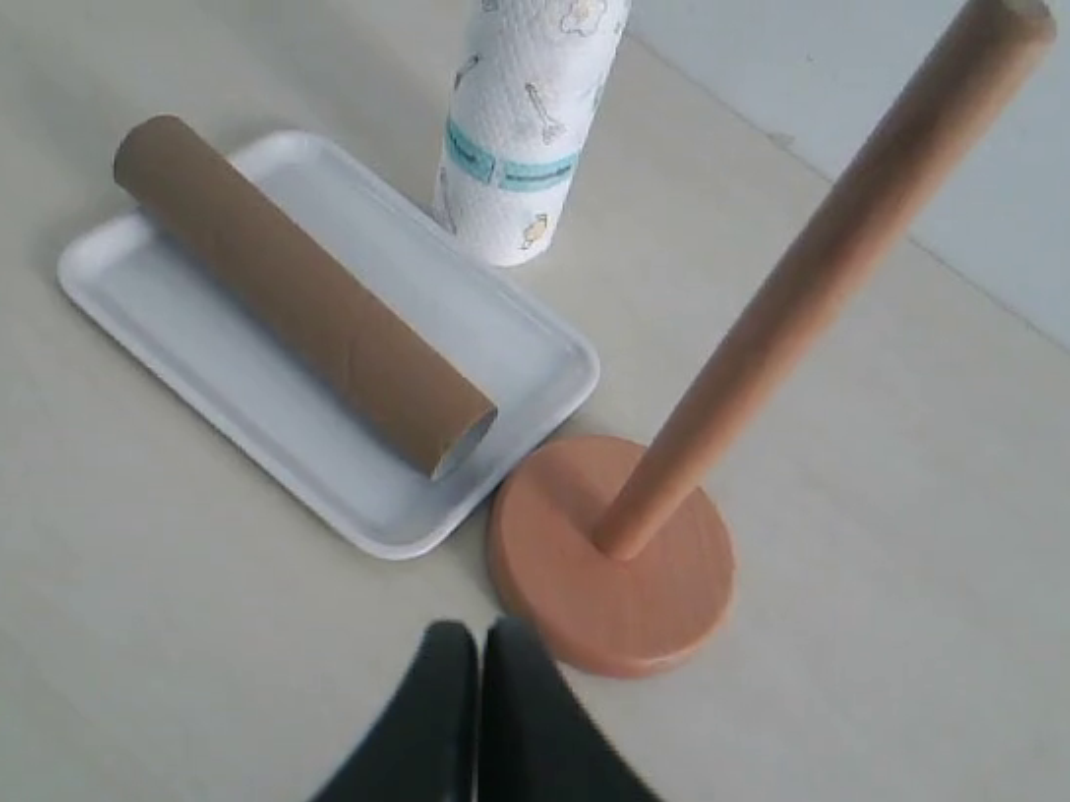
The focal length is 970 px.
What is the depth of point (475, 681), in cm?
9.9
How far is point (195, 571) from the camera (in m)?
0.453
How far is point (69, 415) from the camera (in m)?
0.483
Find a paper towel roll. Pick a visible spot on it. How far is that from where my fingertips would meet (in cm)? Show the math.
Where the fingertips would meet: at (486, 688), depth ≈ 12.0 cm
Paper towel roll: at (530, 79), depth ≈ 49.6 cm
Forward = object depth − fingertip depth = 49.6 − 12.0 = 37.6 cm
Right of the fingertips ≈ 2.0 cm
Down from the fingertips ≈ -21.1 cm
Straight-line distance = √(forward² + right² + down²) = √(37.6² + 2.0² + (-21.1)²) = 43.2 cm
